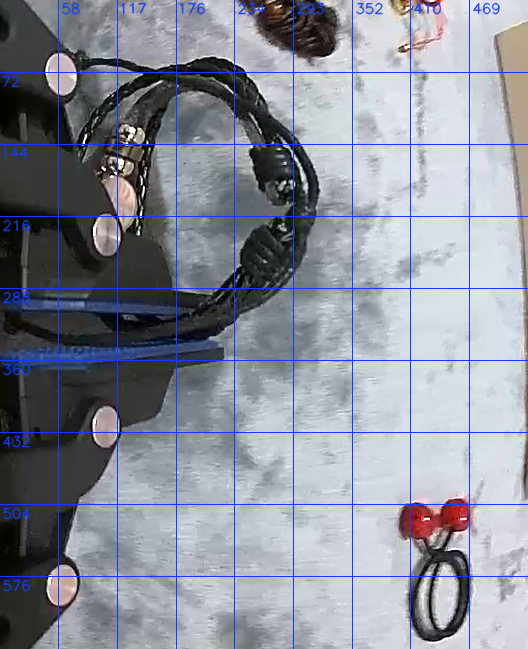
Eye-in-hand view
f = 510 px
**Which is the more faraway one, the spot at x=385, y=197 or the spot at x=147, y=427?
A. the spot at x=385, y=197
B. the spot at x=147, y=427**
A

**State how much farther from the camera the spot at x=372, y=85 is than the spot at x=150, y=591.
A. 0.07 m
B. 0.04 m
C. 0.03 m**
A

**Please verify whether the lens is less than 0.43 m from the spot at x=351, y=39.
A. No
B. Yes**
B

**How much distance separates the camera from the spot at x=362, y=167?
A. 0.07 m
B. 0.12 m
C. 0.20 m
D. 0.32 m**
C

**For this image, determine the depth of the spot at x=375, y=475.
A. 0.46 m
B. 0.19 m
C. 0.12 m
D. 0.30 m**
B

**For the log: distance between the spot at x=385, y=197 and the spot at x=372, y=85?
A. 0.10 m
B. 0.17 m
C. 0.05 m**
C

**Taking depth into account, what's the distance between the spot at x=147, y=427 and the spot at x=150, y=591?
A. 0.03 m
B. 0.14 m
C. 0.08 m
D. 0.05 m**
D

